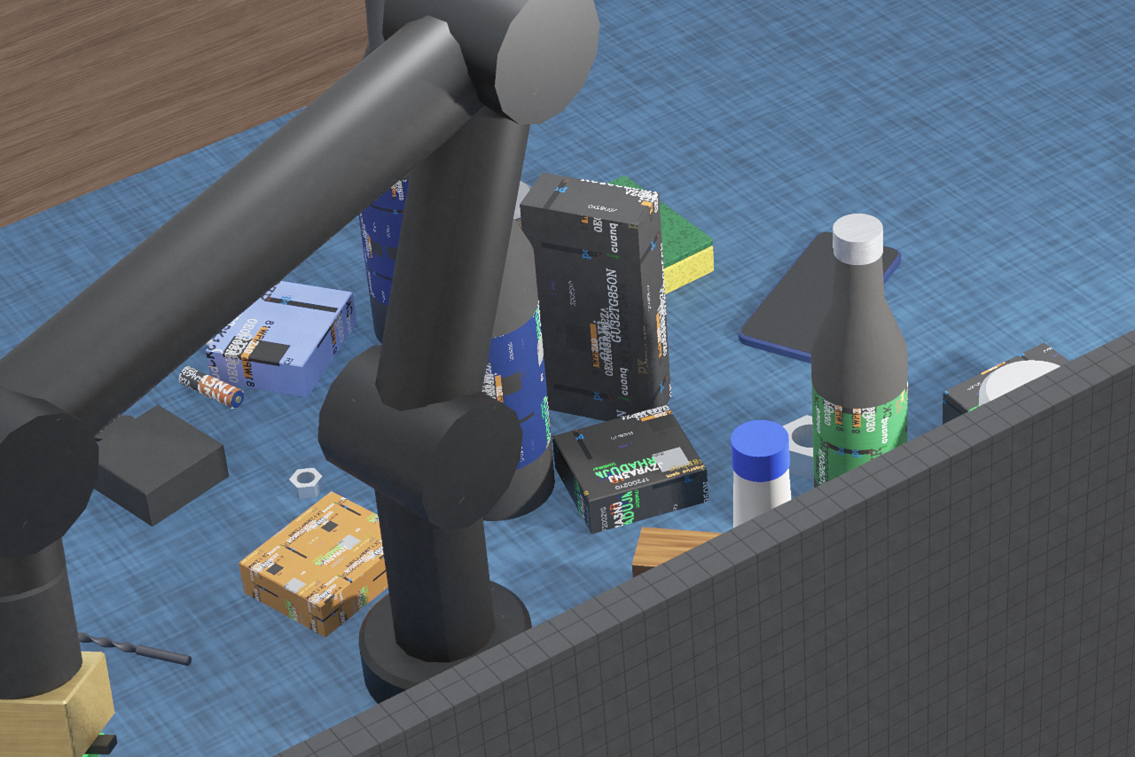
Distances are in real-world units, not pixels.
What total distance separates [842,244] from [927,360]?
0.968ft

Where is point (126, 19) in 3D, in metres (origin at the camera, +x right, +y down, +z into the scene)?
(-0.626, -0.509, 4.244)

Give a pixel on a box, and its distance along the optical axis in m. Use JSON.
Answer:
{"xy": [284, 339], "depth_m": 2.099}

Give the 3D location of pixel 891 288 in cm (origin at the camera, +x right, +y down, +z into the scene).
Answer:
(23.2, -6.5, 214.4)

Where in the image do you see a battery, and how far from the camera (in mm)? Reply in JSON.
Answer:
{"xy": [211, 387], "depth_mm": 2086}

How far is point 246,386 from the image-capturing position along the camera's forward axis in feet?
6.899

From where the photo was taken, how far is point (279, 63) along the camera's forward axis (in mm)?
4123

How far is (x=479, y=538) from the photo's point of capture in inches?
70.15

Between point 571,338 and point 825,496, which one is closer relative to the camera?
point 825,496

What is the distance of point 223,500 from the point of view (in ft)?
6.588

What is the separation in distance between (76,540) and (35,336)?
0.445 m

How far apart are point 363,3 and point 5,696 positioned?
2744 millimetres

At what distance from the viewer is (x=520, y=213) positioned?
196.2 cm

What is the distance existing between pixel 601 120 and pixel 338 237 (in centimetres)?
24.3

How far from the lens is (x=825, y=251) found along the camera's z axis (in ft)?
7.125

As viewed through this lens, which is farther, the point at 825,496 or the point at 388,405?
the point at 388,405

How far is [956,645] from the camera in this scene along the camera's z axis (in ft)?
4.506

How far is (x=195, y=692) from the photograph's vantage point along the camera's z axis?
6.108 feet

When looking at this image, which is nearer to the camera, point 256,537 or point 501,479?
point 501,479
